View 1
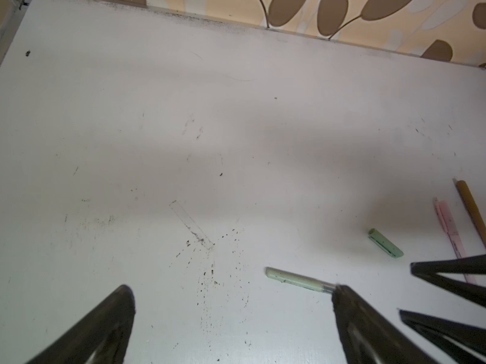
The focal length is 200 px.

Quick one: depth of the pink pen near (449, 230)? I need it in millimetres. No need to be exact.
It's roughly 380 millimeters from the lens.

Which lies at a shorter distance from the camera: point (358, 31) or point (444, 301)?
Point (444, 301) is in front.

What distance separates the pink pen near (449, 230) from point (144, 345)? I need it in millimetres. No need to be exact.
Just about 517 millimeters.

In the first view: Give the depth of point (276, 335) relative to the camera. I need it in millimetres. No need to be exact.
It's 271 millimeters away.

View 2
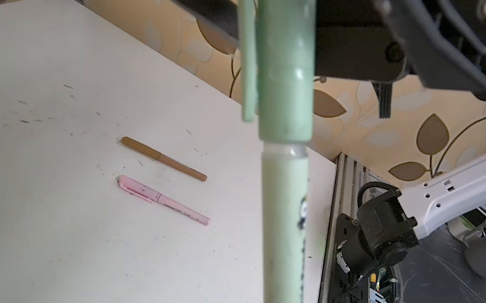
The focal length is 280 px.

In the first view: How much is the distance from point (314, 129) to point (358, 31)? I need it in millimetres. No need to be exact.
Approximately 313 millimeters.

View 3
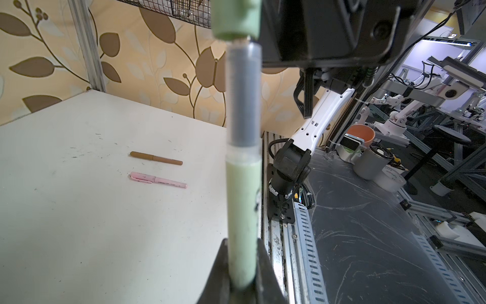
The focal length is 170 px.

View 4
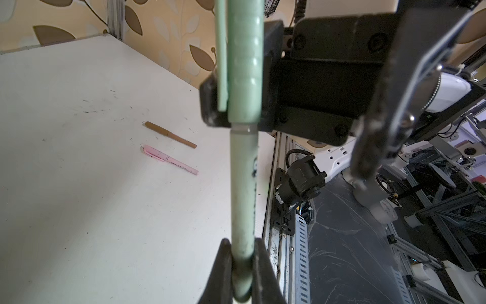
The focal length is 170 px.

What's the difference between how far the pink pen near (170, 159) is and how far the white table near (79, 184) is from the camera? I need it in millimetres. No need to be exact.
Depth difference is 104 millimeters.

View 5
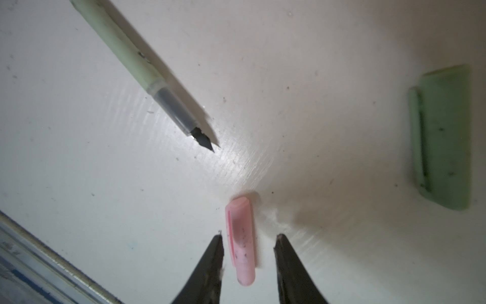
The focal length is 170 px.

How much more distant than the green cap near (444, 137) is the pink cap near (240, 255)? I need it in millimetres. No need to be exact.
The gap is 39 millimeters.

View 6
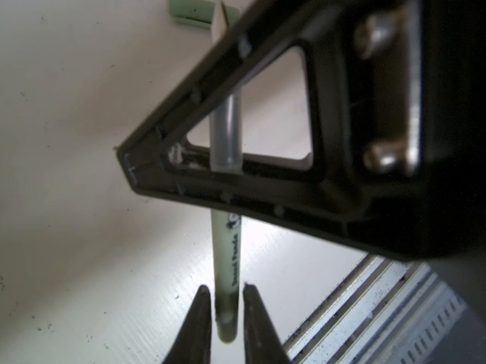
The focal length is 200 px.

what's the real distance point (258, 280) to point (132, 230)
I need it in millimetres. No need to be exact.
Estimated: 117 millimeters.

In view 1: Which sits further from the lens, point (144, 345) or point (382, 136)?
Point (382, 136) is the more distant one.

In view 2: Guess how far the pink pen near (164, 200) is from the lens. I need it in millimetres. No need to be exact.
Approximately 420 millimeters.

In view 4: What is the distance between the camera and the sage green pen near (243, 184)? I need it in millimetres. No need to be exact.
69 millimeters, roughly.

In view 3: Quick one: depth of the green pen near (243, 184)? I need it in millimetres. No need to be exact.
Approximately 56 millimeters.

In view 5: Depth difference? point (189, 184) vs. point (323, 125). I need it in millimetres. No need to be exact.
The gap is 27 millimeters.

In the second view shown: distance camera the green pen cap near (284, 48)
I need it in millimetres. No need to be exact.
It's 61 millimeters away.

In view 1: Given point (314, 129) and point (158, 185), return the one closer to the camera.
Point (158, 185) sits closer.

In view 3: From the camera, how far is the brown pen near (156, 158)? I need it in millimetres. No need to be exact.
Close to 473 millimeters.

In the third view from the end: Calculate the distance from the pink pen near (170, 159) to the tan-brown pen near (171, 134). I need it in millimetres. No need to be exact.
~77 millimeters

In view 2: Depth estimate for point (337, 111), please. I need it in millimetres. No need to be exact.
That's 671 millimeters.

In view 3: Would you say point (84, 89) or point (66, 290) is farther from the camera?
The farther one is point (84, 89).

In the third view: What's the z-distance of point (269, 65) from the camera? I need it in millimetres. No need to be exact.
It's about 110 millimeters away.

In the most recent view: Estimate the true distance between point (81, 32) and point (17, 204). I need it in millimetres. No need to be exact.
Roughly 128 millimeters in a straight line.

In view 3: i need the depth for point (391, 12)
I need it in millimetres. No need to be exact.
The depth is 77 millimeters.

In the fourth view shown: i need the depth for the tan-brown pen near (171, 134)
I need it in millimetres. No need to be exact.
450 millimeters from the camera.

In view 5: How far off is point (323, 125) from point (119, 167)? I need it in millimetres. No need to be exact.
Close to 137 millimeters.

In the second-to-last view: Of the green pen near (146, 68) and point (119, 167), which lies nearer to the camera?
The nearer one is the green pen near (146, 68).

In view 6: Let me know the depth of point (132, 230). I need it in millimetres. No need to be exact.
Its depth is about 156 millimeters.

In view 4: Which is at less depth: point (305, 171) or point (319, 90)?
Point (319, 90) is closer to the camera.

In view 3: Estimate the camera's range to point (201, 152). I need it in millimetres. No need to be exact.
Depth: 548 millimeters.

